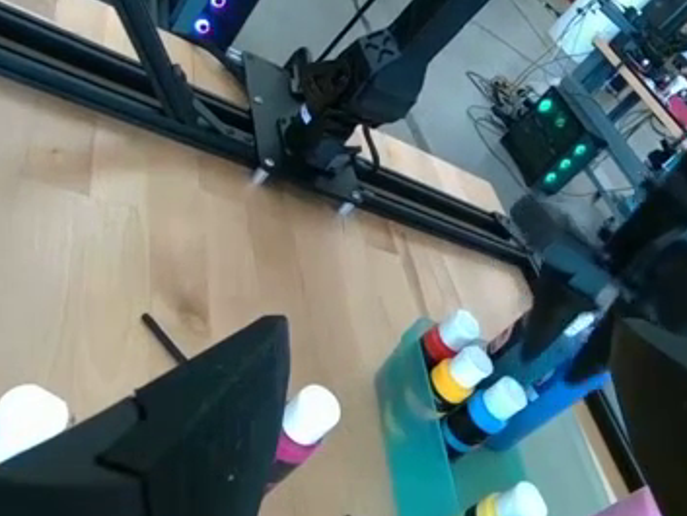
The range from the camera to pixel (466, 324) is 49.8 centimetres.
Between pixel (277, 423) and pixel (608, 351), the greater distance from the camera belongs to pixel (608, 351).
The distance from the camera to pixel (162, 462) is 6.4 centimetres.
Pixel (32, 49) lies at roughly 56.3 centimetres from the camera.
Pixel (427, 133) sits 326.6 centimetres from the camera.
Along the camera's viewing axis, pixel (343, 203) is 69.1 centimetres out.
